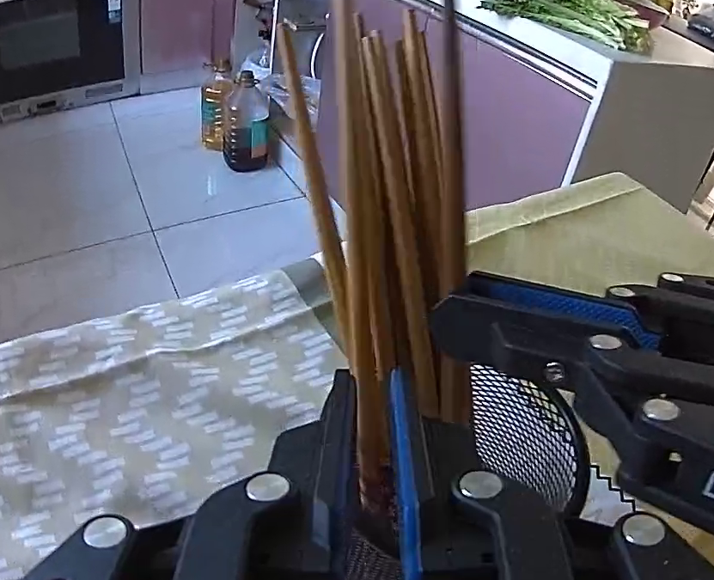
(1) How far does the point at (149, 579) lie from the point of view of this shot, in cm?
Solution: 6.6 cm
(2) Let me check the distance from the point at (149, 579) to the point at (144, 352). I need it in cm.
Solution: 22.0 cm
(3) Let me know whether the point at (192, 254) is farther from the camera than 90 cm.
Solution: Yes
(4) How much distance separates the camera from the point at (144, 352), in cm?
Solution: 26.9 cm
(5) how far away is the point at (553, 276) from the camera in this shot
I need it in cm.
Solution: 36.1 cm
